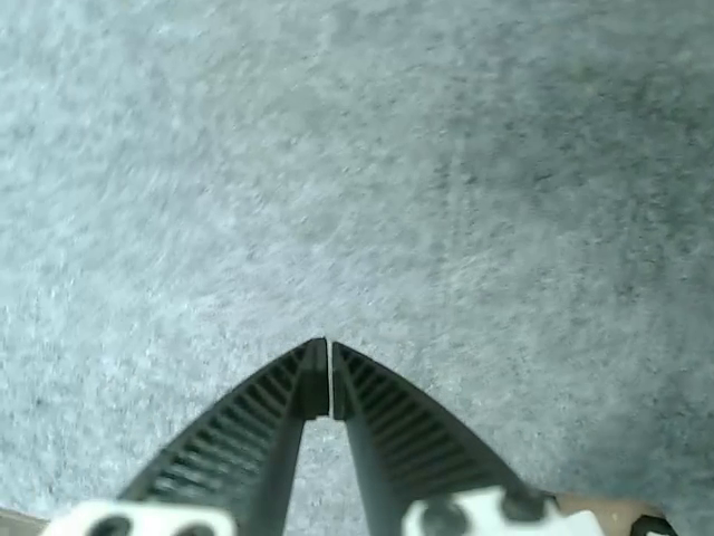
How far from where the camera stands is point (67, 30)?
0.863 ft

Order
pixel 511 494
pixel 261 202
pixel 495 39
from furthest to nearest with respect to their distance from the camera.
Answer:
pixel 261 202 > pixel 495 39 > pixel 511 494

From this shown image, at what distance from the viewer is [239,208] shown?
0.261 metres

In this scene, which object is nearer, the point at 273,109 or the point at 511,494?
the point at 511,494

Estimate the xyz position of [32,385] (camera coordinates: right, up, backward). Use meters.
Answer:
(-0.191, -0.069, -0.300)

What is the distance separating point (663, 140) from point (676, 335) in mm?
89

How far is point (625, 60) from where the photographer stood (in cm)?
22.0

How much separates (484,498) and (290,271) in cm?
19.4

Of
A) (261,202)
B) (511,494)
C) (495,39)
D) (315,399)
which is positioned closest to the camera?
(511,494)

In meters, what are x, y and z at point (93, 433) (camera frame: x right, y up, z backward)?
(-0.154, -0.097, -0.297)

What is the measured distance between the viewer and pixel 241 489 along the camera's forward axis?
8.2 cm

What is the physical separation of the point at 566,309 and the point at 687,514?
0.382 ft

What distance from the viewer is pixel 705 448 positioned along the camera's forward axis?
23.8cm

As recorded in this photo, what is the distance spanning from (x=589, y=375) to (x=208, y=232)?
20.4cm

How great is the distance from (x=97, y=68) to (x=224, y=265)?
121 millimetres

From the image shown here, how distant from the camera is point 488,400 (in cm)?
25.2

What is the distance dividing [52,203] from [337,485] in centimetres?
22.0

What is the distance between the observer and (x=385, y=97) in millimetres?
240

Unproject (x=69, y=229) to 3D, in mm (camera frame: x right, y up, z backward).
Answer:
(-158, 22, -281)

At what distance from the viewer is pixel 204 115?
258 mm

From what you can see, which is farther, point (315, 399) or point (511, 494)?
point (315, 399)

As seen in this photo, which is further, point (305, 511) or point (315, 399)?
point (305, 511)

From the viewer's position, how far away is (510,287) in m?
0.243
